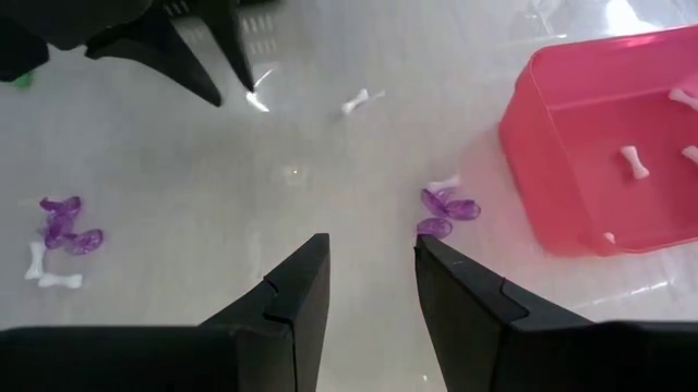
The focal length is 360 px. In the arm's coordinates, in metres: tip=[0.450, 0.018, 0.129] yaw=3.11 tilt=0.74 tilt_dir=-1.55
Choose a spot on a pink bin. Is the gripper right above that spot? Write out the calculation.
Pink bin: at (611, 154)
Where the gripper would land: (371, 296)
Gap right in the picture ≈ 0.177 m
Gap up in the picture ≈ 0.102 m
Picture right, in the arm's axes = (cos(yaw), sin(yaw)) = (cos(3.11), sin(3.11)) = (-1.000, 0.032)
Picture up, in the arm's axes = (-sin(yaw), cos(yaw)) = (-0.032, -1.000)
Move = gap right × picture right + gap up × picture up = 0.177 × (-1.000, 0.032) + 0.102 × (-0.032, -1.000) = (-0.180, -0.096) m
Goal = tip + move = (0.450, 0.018) + (-0.180, -0.096) = (0.270, -0.078) m
Length of the move = √((-0.180)² + (-0.096)²) = 0.204 m
Lined up (within 0.02 m)? 0.204 ≥ 0.02, so no
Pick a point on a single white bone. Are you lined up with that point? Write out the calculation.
Single white bone: at (349, 106)
Where the gripper would land: (371, 296)
Gap right in the picture ≈ -0.015 m
Gap up in the picture ≈ 0.141 m
Picture right, in the arm's axes = (cos(yaw), sin(yaw)) = (cos(3.11), sin(3.11)) = (-1.000, 0.032)
Picture up, in the arm's axes = (-sin(yaw), cos(yaw)) = (-0.032, -1.000)
Move = gap right × picture right + gap up × picture up = -0.015 × (-1.000, 0.032) + 0.141 × (-0.032, -1.000) = (0.010, -0.141) m
Goal = tip + move = (0.450, 0.018) + (0.010, -0.141) = (0.460, -0.123) m
Length of the move = √(0.010² + (-0.141)²) = 0.141 m
Lined up (within 0.02 m)? 0.141 ≥ 0.02, so no
